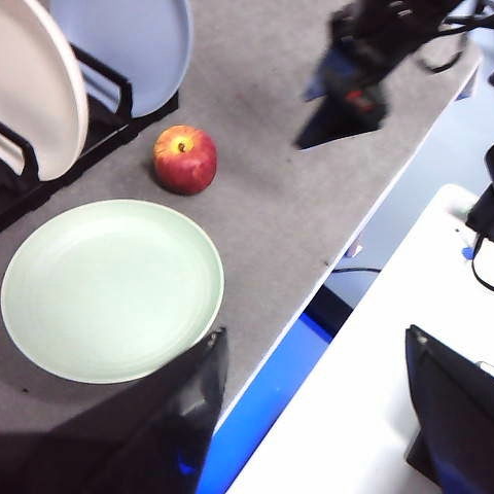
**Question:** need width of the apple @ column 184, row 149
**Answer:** 7 cm

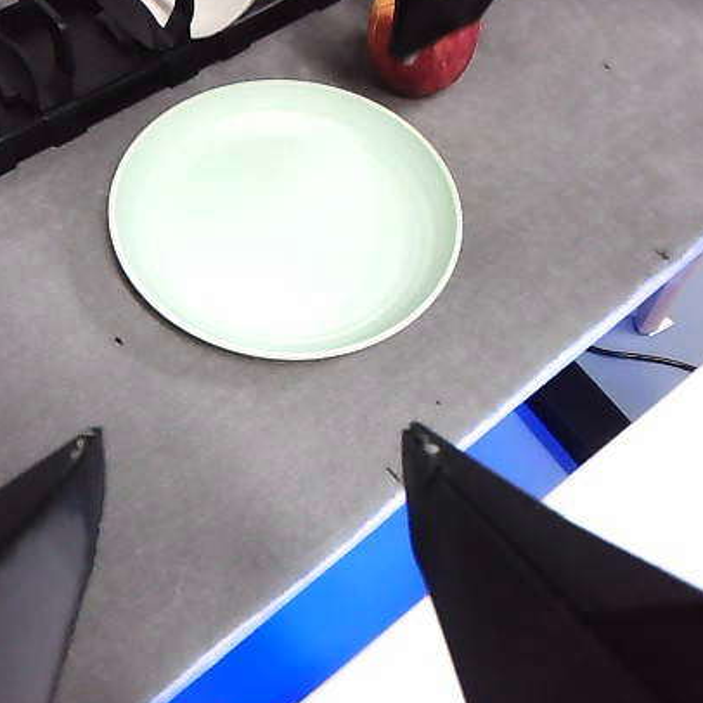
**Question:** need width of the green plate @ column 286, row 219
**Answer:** 20 cm

